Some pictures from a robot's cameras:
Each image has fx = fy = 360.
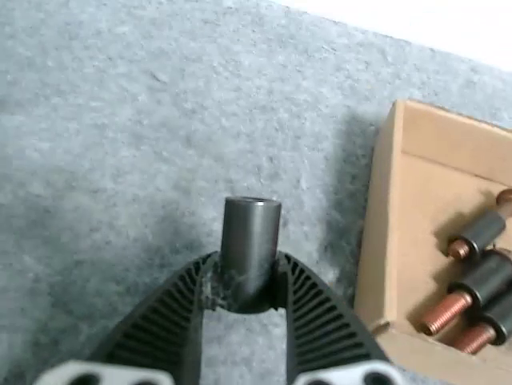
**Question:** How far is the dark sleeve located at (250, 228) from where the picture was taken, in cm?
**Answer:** 11.1 cm.

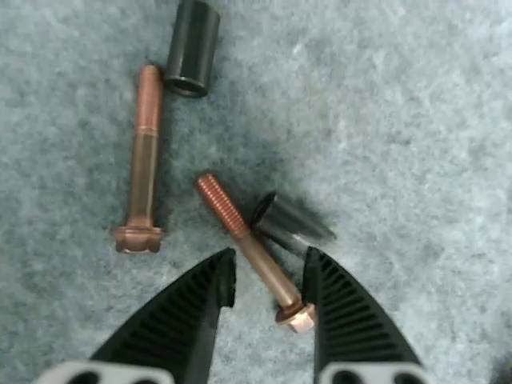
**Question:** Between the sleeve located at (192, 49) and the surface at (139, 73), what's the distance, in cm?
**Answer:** 2.4 cm.

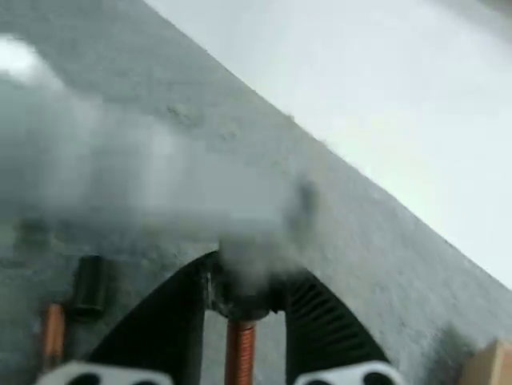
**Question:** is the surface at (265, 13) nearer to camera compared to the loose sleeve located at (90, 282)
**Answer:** Nope.

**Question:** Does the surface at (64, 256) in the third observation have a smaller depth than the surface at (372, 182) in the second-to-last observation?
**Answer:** Nope.

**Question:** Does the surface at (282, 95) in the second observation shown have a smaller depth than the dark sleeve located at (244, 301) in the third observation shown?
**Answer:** Nope.

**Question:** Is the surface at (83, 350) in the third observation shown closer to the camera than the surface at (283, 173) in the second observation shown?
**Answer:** Nope.

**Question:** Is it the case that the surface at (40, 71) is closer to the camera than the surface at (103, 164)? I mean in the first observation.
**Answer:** Nope.

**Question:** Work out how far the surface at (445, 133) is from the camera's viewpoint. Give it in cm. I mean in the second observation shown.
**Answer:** 18.2 cm.

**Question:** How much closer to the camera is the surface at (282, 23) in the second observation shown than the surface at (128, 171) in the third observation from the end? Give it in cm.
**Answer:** 4.4 cm.

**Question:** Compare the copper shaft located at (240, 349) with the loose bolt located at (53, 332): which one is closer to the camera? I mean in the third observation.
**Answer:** The copper shaft.

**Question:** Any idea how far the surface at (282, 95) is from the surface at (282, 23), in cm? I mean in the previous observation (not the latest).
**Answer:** 3.4 cm.

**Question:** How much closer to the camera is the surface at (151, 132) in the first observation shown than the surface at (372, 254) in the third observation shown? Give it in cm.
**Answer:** 12.7 cm.

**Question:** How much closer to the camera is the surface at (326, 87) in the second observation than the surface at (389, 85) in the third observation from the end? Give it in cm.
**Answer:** 15.7 cm.

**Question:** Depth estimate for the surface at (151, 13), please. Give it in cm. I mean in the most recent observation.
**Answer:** 60.3 cm.

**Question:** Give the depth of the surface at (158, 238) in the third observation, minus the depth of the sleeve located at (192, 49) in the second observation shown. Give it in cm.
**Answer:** 11.3 cm.

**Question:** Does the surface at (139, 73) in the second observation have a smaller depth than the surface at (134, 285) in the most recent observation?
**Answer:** Yep.

